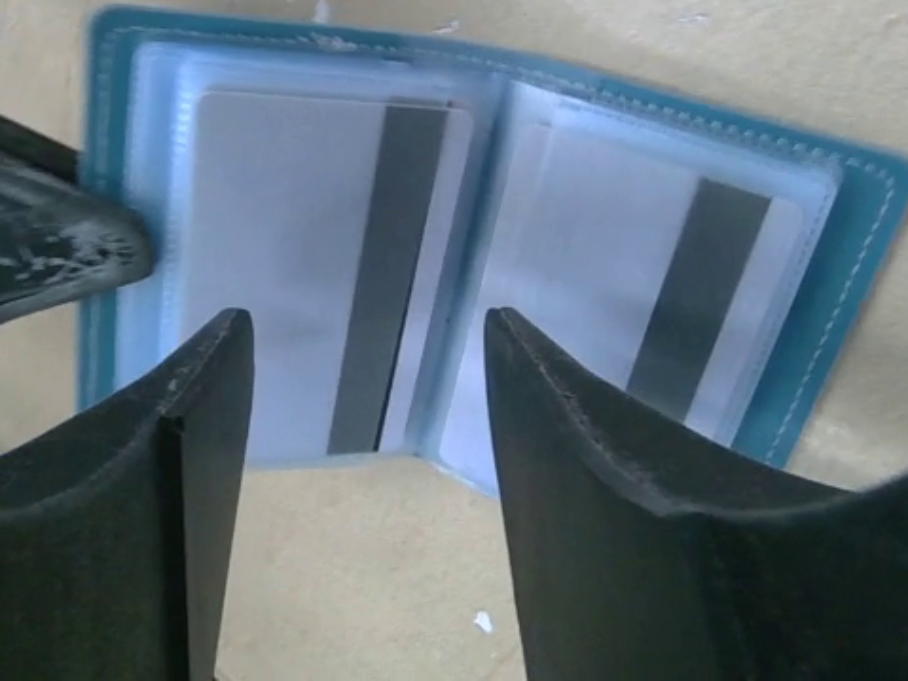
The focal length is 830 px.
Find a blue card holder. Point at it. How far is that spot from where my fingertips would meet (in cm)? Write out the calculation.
Where the fingertips would meet: pixel (366, 324), depth ≈ 15.0 cm
Blue card holder: pixel (385, 183), depth ≈ 16.1 cm
Forward = object depth - fingertip depth = 16.1 - 15.0 = 1.1 cm
Right of the fingertips ≈ 0.4 cm
Down from the fingertips ≈ -2.6 cm
Straight-line distance = √(forward² + right² + down²) = √(1.1² + 0.4² + (-2.6)²) = 2.9 cm
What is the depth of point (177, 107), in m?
0.146
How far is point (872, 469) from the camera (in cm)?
15.7
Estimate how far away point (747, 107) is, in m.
0.157
